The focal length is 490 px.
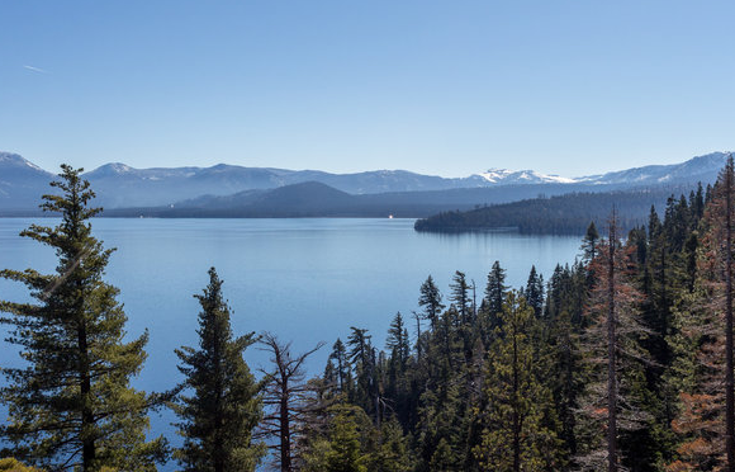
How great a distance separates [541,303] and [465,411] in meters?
38.0

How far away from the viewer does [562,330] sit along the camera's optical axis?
30.2m

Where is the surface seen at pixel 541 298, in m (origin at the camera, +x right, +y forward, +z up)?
(24.12, 67.78, -8.59)

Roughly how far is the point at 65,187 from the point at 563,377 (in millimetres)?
28052

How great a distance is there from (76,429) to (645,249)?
65997 millimetres

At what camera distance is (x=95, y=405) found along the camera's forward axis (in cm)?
1399

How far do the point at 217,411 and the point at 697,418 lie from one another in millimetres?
17630

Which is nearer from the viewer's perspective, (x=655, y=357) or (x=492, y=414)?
(x=492, y=414)

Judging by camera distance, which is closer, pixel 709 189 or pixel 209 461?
pixel 209 461

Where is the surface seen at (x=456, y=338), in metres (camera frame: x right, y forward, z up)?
(9.75, 53.60, -11.00)

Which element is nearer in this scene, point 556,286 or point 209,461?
point 209,461

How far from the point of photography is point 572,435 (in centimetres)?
2895

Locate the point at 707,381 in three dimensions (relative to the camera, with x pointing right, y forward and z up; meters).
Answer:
(15.37, 22.12, -6.52)

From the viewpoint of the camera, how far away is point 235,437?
16.9 m

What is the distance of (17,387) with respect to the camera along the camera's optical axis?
45.4 ft

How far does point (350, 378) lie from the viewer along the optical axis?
179 ft

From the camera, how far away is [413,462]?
3753 cm

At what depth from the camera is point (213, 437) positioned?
1667 cm

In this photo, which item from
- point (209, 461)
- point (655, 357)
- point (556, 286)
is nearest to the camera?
point (209, 461)

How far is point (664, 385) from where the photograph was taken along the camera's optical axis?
2889cm

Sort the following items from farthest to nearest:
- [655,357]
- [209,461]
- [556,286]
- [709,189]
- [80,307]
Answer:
[556,286], [709,189], [655,357], [209,461], [80,307]

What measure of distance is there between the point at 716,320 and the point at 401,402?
140 feet

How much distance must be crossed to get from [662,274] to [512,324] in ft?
96.4
